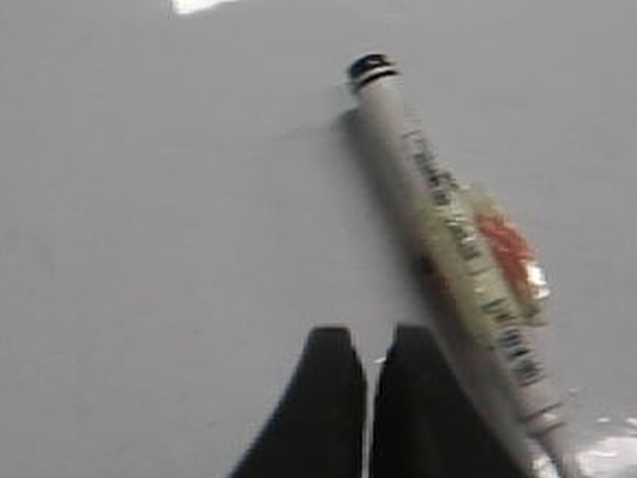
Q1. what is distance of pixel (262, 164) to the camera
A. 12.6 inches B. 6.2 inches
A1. A. 12.6 inches

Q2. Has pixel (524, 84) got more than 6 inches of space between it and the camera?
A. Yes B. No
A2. A. Yes

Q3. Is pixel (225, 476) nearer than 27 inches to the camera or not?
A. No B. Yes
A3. B. Yes

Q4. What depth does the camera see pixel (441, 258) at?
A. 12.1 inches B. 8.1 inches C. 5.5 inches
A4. A. 12.1 inches

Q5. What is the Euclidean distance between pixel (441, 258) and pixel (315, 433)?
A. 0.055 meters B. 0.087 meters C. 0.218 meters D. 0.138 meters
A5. C. 0.218 meters

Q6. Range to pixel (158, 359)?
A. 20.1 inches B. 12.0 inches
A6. B. 12.0 inches

